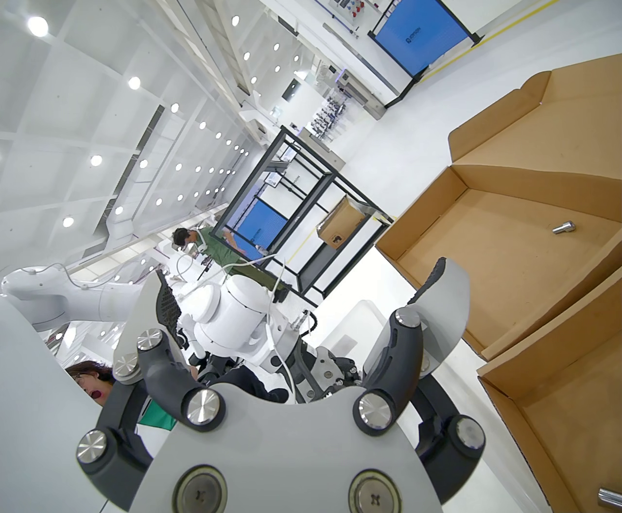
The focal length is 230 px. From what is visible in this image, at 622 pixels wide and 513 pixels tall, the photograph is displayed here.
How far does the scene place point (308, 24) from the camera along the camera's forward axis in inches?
134.38

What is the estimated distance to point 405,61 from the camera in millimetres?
3513

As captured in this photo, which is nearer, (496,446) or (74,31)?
(496,446)

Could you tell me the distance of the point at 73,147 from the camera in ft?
9.98

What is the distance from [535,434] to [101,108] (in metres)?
4.61

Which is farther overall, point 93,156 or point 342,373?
point 93,156

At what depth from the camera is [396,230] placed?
49.0 cm

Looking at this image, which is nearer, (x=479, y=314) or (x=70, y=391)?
(x=479, y=314)

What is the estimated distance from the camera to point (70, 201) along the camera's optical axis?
137.74 inches

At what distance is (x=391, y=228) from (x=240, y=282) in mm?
340

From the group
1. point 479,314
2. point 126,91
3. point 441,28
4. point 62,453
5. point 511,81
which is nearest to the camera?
point 479,314

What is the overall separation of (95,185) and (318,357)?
16.108 ft

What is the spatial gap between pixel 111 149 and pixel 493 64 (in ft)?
16.29

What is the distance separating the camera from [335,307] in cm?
61.3

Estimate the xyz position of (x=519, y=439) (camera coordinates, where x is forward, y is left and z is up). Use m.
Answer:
(0.171, -0.187, -0.150)

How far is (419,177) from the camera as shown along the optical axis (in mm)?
1919

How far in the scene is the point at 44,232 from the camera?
3410 millimetres

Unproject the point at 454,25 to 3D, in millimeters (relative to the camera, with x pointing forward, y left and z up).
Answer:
(2464, -1954, 2803)

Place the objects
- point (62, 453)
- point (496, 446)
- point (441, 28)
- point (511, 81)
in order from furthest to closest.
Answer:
point (441, 28) > point (511, 81) > point (62, 453) > point (496, 446)

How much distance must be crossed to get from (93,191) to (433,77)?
218.04 inches

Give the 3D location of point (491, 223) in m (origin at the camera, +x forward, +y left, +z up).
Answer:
(0.362, -0.325, 0.055)

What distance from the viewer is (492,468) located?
0.20 m

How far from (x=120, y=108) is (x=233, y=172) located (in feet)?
8.95
